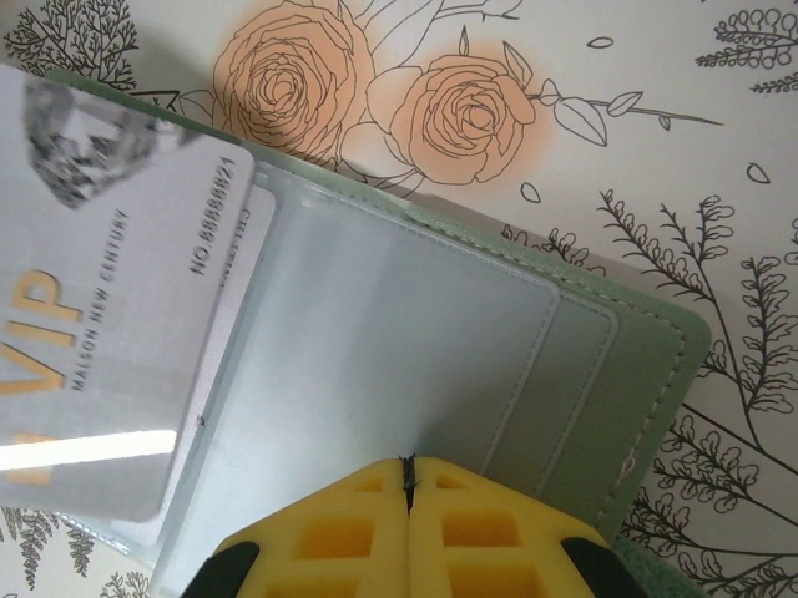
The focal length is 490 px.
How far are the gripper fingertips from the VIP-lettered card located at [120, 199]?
approx. 7.9 centimetres
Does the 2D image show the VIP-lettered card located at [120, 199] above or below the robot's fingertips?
above
